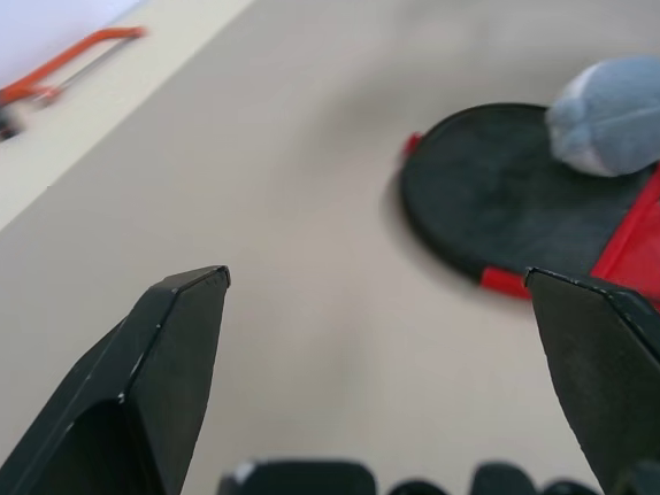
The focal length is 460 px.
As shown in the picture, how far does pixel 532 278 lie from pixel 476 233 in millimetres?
166

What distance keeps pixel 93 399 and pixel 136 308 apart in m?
0.018

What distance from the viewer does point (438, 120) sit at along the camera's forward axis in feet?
1.189

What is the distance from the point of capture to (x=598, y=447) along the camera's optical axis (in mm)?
73

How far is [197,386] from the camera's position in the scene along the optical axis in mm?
80

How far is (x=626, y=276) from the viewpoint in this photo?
0.234 metres

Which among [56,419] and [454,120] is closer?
[56,419]

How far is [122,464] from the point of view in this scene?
0.062 m

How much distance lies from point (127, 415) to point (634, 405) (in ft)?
0.236

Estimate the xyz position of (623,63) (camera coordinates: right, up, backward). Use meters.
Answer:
(0.171, 0.107, -0.254)

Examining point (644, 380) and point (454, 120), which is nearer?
point (644, 380)

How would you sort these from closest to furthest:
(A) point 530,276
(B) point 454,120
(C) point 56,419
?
(C) point 56,419, (A) point 530,276, (B) point 454,120

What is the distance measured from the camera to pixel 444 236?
26.8 centimetres

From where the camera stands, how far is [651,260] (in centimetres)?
23.7

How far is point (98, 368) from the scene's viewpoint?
0.206ft

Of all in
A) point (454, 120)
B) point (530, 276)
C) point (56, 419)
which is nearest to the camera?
point (56, 419)

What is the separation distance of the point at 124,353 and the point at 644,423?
7.5cm

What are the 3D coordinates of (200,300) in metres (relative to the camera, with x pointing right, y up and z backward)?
(-0.024, -0.010, -0.084)

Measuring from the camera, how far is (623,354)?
0.224 feet

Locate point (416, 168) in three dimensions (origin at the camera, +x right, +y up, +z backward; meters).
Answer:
(0.059, 0.054, -0.305)

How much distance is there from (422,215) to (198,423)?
0.729 feet

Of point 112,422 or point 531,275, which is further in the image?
point 531,275
